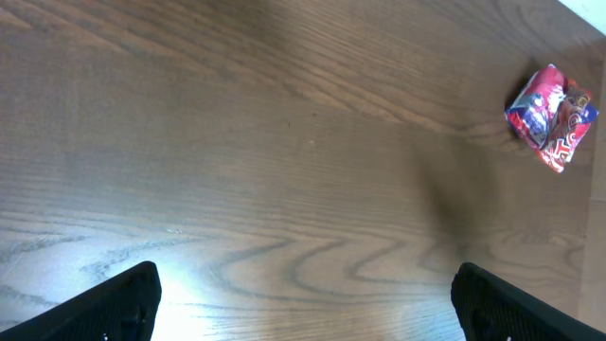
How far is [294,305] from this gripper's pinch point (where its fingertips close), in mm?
334

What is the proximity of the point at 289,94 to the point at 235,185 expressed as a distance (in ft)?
0.423

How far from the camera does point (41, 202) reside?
27.6 centimetres

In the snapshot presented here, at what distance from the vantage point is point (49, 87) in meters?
0.275

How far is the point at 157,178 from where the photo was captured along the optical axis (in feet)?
1.044

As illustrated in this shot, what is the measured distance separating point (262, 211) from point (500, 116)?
0.492 meters

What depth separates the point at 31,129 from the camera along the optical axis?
0.270 m

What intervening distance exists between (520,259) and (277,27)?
0.649 m

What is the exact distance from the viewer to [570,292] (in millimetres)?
734

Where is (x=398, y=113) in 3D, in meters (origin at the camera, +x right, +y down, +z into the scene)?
(0.139, -0.087, 0.462)

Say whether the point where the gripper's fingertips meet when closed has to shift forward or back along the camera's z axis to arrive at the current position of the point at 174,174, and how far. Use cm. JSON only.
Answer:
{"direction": "forward", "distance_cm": 23.0}

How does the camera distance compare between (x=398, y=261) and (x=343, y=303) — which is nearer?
(x=343, y=303)

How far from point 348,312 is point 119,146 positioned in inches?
14.17

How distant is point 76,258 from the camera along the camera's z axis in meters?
0.289

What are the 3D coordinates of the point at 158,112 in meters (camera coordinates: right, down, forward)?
(-0.152, -0.060, 0.316)

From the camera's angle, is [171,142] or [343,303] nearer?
[171,142]

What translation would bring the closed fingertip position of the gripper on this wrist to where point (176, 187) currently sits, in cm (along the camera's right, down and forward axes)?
(-13.7, -1.7, 23.2)

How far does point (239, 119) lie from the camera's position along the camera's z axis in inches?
13.93

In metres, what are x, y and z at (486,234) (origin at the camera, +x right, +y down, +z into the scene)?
(0.339, 0.119, 0.573)

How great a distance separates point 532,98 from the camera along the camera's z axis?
545 mm

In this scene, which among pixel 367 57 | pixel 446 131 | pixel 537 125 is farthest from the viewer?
pixel 537 125

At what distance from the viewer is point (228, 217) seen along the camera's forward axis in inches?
13.92

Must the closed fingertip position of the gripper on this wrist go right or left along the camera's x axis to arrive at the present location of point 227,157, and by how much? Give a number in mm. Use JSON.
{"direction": "left", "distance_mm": 88}

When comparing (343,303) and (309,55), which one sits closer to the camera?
(309,55)

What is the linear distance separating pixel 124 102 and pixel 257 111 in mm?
136

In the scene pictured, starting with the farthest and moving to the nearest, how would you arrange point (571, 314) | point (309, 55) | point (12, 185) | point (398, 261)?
point (571, 314) → point (398, 261) → point (309, 55) → point (12, 185)

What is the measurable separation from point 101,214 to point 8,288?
0.092 m
